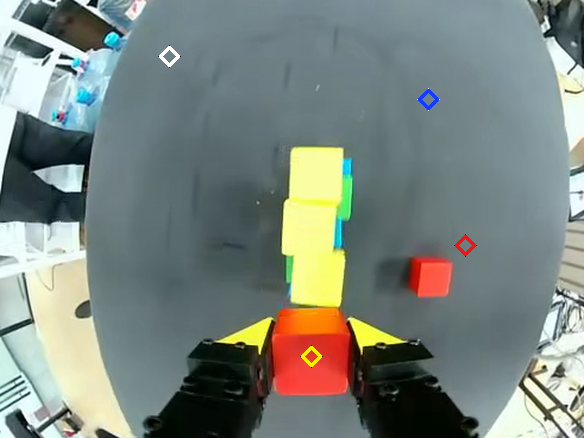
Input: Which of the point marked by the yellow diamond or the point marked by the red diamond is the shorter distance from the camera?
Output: Looking at the point marked by the yellow diamond and the point marked by the red diamond, what sits nearer the lens is the point marked by the yellow diamond.
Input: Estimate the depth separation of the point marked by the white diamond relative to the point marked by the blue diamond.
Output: The extra depth of the point marked by the white diamond over the point marked by the blue diamond is 50 mm.
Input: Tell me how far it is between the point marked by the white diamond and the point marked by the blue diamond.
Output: A string stretched from the point marked by the white diamond to the point marked by the blue diamond would measure 325 mm.
